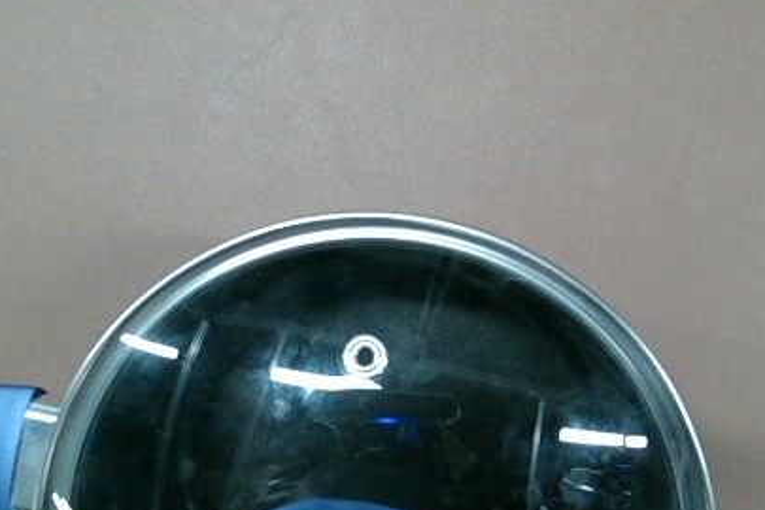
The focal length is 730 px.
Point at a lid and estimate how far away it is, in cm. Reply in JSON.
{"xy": [408, 363], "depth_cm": 17.6}
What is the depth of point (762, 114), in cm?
25.3
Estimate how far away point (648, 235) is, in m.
0.26
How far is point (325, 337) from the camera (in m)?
0.18
